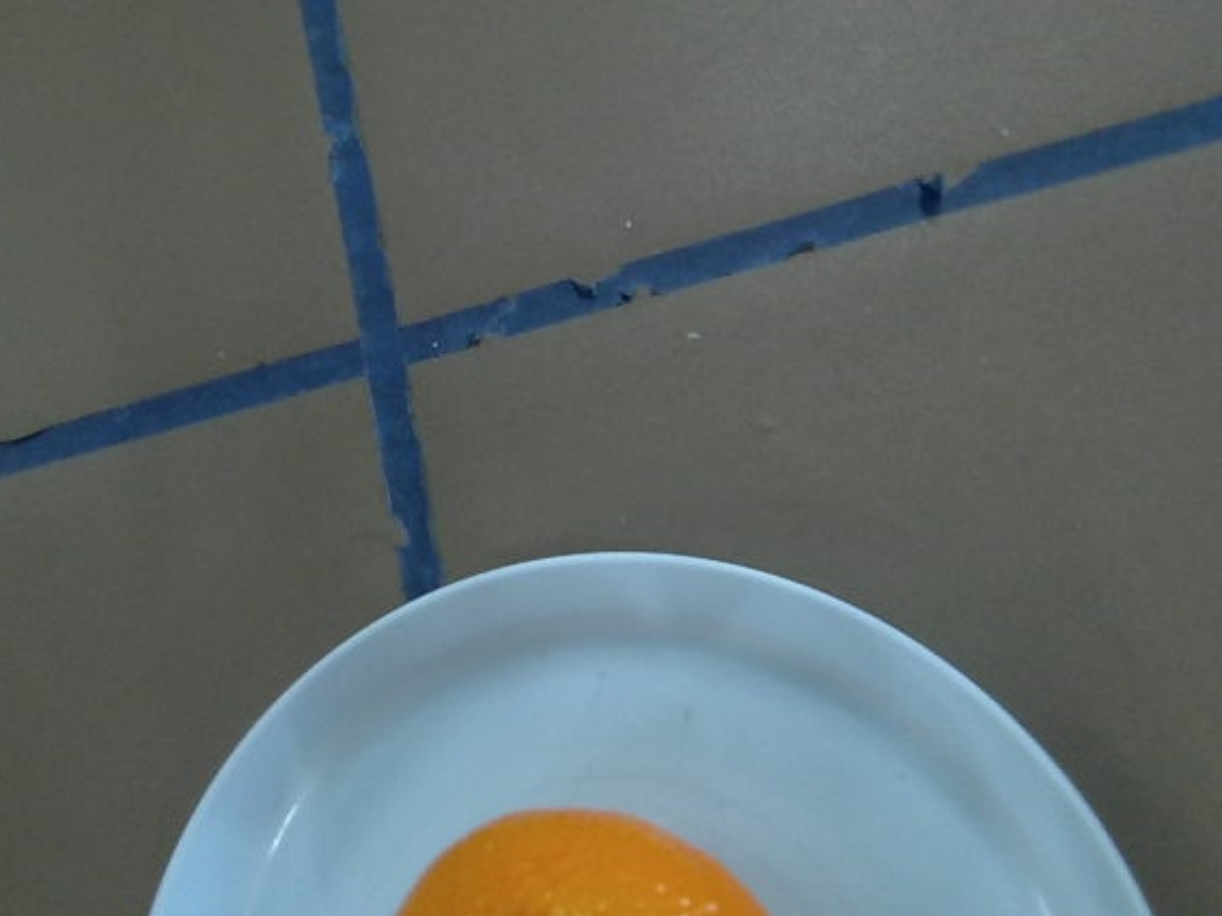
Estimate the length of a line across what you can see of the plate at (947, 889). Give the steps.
Real size: about 15.9 cm
Edges: (205, 794), (1076, 794)
Size in the image = 1076 - 205 = 871 px
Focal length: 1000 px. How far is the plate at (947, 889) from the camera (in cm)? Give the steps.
Distance = focal length * real size / size in the image = 1000 * 15.9 / 871 = 18.3 cm
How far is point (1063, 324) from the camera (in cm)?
20.4
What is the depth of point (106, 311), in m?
0.252
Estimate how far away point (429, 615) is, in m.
0.198
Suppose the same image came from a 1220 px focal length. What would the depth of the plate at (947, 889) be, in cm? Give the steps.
Distance = focal length * real size / size in the image = 1220 * 15.9 / 871 = 22.3 cm
